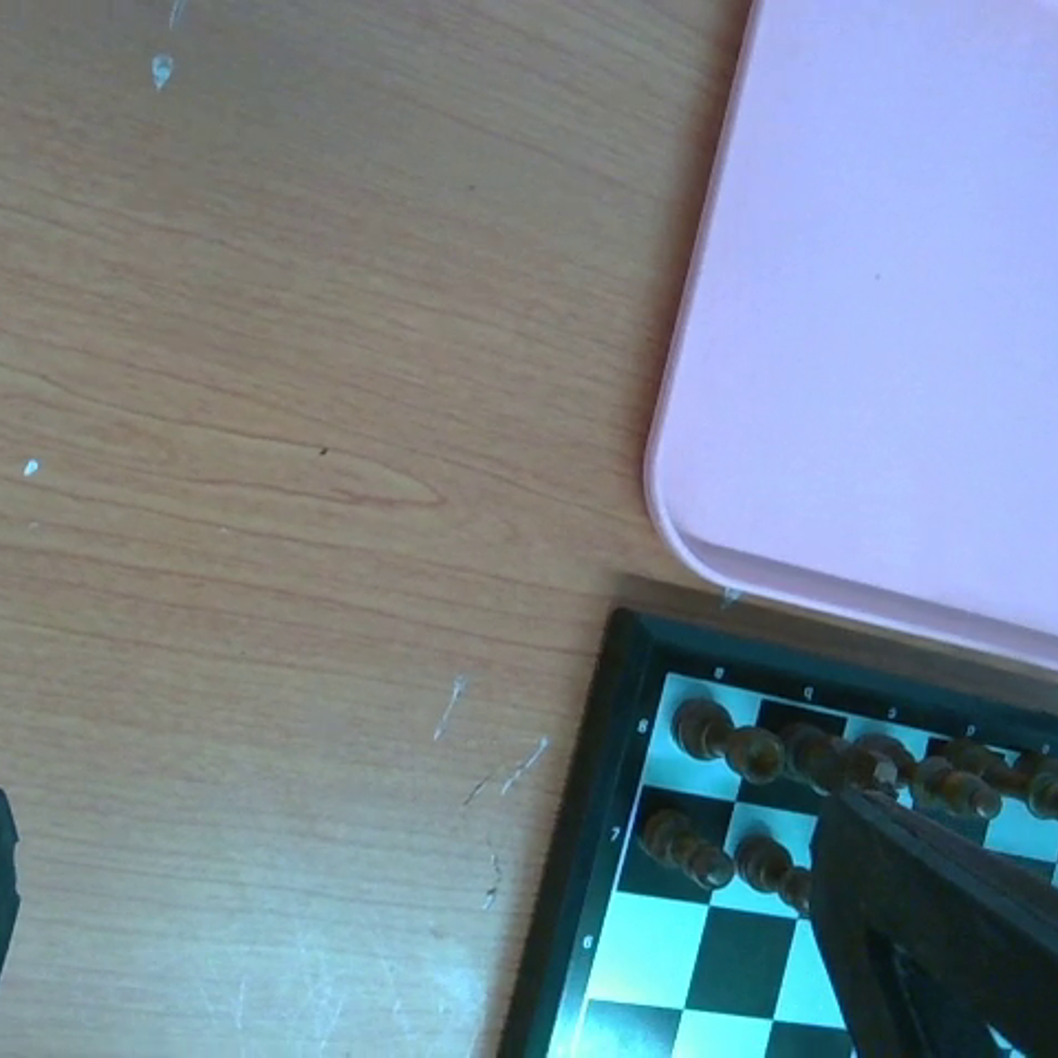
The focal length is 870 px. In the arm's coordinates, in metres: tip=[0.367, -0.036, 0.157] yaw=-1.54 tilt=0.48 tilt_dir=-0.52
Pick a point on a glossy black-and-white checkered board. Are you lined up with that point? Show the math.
Glossy black-and-white checkered board: at (697, 970)
Spot straight below the gripper: (275, 648)
Offset right in the picture ≈ 0.120 m
Offset up in the picture ≈ -0.099 m
Picture right, in the arm's axes = (cos(yaw), sin(yaw)) = (cos(-1.54), sin(-1.54)) = (0.031, -1.000)
Picture up, in the arm's axes = (-sin(yaw), cos(yaw)) = (1.000, 0.031)
Move = offset right × picture right + offset up × picture up = 0.120 × (0.031, -1.000) + (-0.099) × (1.000, 0.031) = (-0.095, -0.123) m
New position = tip + move = (0.367, -0.036) + (-0.095, -0.123) = (0.272, -0.159) m
Distance to move = √((-0.095)² + (-0.123)²) = 0.155 m
Lined up (within 0.02 m)? 0.155 ≥ 0.02, so no
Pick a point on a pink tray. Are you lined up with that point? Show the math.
Pink tray: at (889, 428)
Spot straight below the gripper: (275, 648)
Offset right in the picture ≈ 0.196 m
Offset up in the picture ≈ 0.063 m
Picture right, in the arm's axes = (cos(yaw), sin(yaw)) = (cos(-1.54), sin(-1.54)) = (0.031, -1.000)
Picture up, in the arm's axes = (-sin(yaw), cos(yaw)) = (1.000, 0.031)
Move = offset right × picture right + offset up × picture up = 0.196 × (0.031, -1.000) + 0.063 × (1.000, 0.031) = (0.069, -0.194) m
New position = tip + move = (0.367, -0.036) + (0.069, -0.194) = (0.436, -0.230) m
Distance to move = √(0.069² + (-0.194)²) = 0.206 m
Lined up (within 0.02 m)? 0.206 ≥ 0.02, so no
